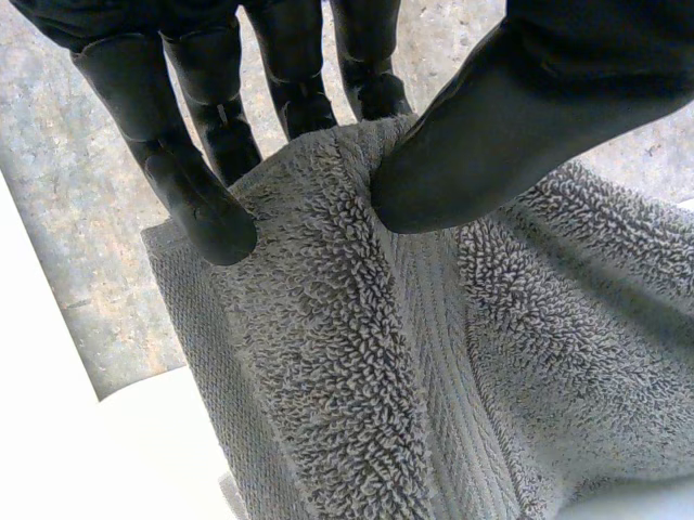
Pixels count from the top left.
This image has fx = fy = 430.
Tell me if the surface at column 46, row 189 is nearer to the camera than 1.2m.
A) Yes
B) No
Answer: A)
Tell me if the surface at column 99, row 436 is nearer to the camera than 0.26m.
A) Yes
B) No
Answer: B)
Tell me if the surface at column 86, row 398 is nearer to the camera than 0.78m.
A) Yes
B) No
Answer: A)
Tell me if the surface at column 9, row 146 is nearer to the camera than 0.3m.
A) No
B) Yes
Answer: A)
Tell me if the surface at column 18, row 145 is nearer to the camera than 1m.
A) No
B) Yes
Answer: B)
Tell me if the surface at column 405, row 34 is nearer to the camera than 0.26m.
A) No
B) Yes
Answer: A)
